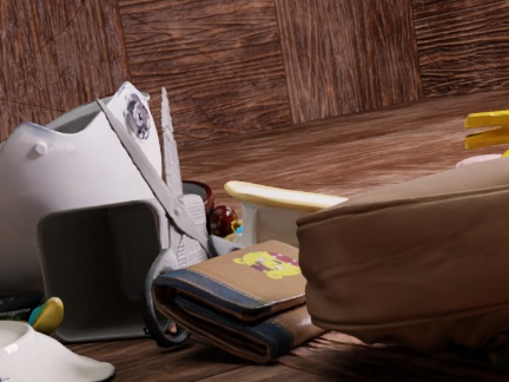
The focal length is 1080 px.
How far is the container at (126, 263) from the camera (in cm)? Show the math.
Endpoints: (39, 256), (205, 256)
Physical size: about 11.7 cm
Size in the image = 205 - 39 = 166 px
Distance from the camera = focal length * physical size / size in the image = 1080 * 11.7 / 166 = 76.1 cm
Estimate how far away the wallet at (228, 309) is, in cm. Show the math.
Endpoints: (153, 301), (298, 255)
Physical size: about 9.1 cm
Size in the image = sqrt((298 - 153)^2 + (301 - 255)^2) = 152 px
Distance from the camera = focal length * physical size / size in the image = 1080 * 9.1 / 152 = 64.7 cm
